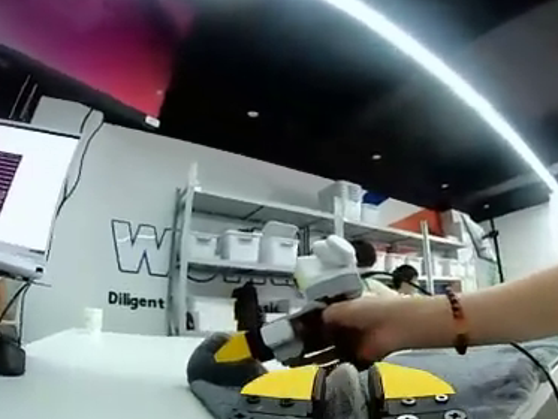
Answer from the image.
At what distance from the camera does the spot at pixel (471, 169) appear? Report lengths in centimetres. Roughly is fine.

387

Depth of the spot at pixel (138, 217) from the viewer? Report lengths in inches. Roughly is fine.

108

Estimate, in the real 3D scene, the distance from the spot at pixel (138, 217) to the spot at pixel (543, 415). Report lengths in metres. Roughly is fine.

3.03

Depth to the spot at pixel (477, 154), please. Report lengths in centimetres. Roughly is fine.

352

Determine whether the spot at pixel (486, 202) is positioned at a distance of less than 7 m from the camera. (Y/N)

Y

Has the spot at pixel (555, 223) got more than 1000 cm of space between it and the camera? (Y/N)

N

